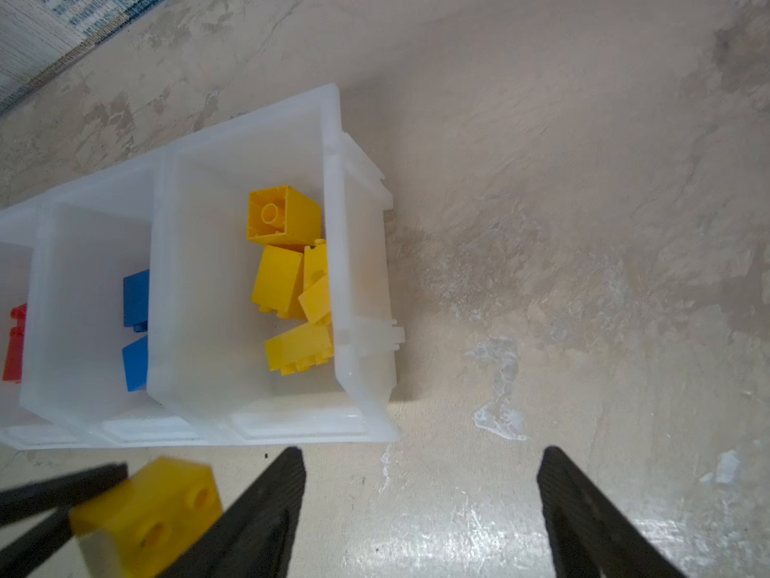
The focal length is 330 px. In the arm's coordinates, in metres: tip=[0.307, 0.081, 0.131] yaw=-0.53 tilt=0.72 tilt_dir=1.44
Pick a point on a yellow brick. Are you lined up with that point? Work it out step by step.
Yellow brick: at (140, 524)
Going straight down, the gripper lands at: (479, 404)
Offset right in the picture ≈ -0.100 m
Offset up in the picture ≈ -0.024 m
Picture right, in the arm's axes = (cos(yaw), sin(yaw)) = (cos(-0.53), sin(-0.53)) = (0.863, -0.506)
Picture up, in the arm's axes = (-sin(yaw), cos(yaw)) = (0.506, 0.863)
Move = offset right * picture right + offset up * picture up = -0.100 * (0.863, -0.506) + (-0.024) * (0.506, 0.863) = (-0.098, 0.030) m
Goal = tip + move = (0.307, 0.081) + (-0.098, 0.030) = (0.209, 0.111) m
Length of the move = sqrt((-0.098)^2 + 0.030^2) = 0.102 m
Lined up (within 0.02 m)? 0.102 >= 0.02, so no
